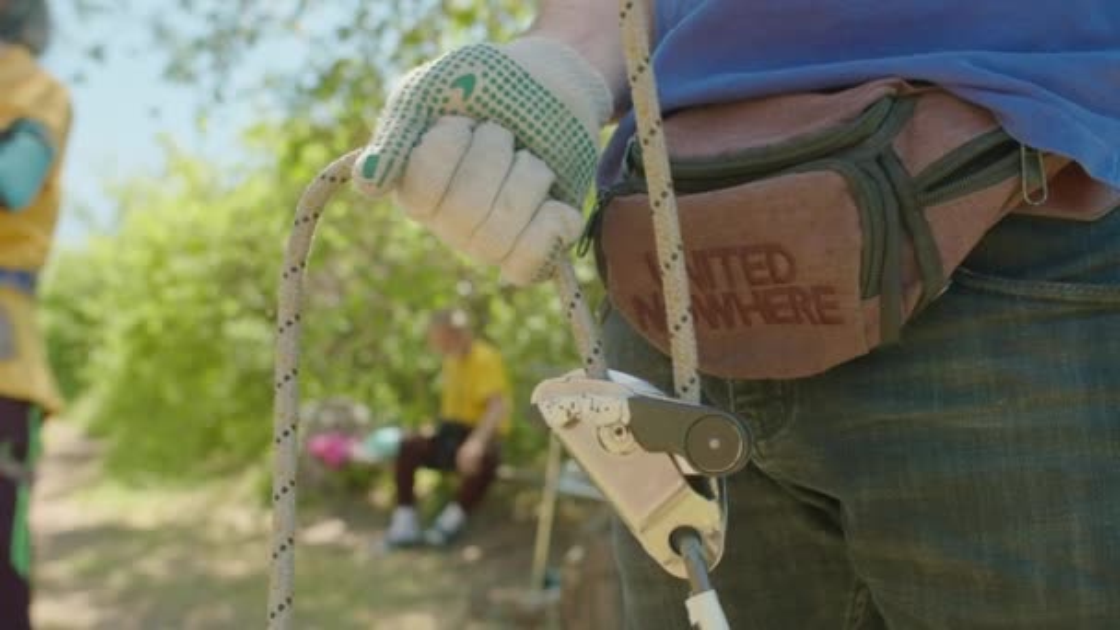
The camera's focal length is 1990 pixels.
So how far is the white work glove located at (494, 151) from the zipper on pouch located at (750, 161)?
16.3cm
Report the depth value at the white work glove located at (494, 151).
113.0cm
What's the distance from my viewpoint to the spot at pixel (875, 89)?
116.9cm
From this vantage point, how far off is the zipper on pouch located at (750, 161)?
119.0cm
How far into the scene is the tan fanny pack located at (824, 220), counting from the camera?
115.0cm
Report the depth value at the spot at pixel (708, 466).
108.7cm
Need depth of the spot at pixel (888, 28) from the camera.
120.5cm
